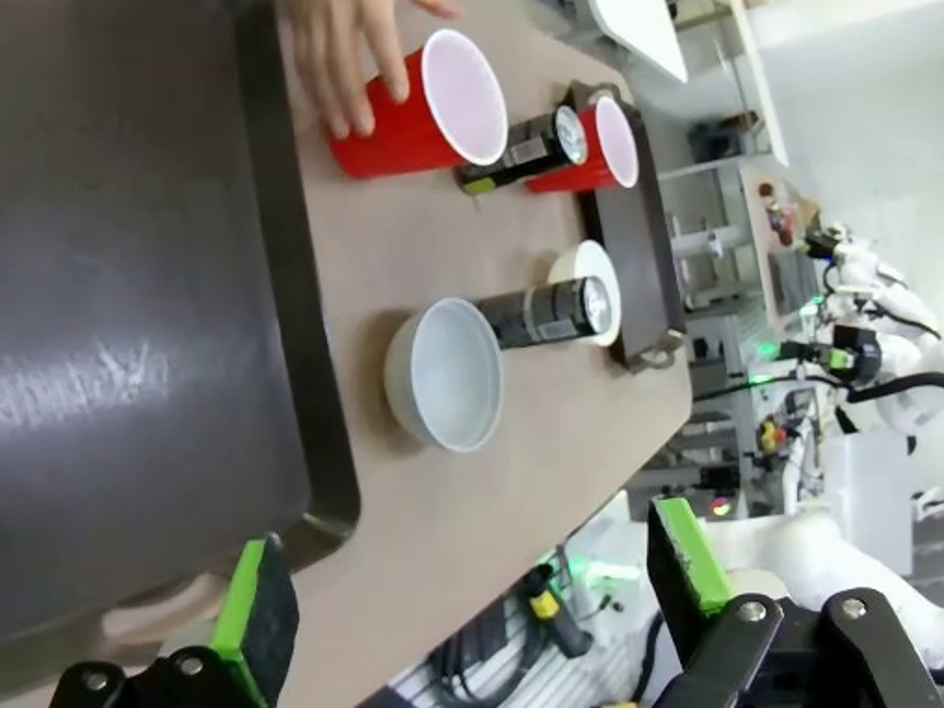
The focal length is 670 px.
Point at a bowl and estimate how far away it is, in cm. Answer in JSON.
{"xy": [445, 374], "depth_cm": 50.8}
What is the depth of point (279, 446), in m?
0.41
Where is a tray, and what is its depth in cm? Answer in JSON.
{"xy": [93, 396], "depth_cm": 31.2}
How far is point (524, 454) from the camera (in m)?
0.61
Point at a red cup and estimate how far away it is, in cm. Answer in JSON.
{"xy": [407, 132], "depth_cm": 43.7}
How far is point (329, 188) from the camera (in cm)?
46.7
